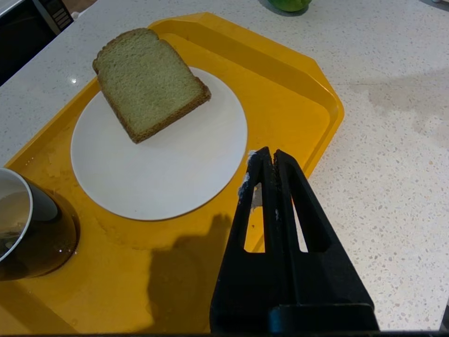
Question: Can you estimate how wide the bread actually is?
Answer: 101 mm

Question: Which is the more faraway one, the mug or the white plate?
Answer: the white plate

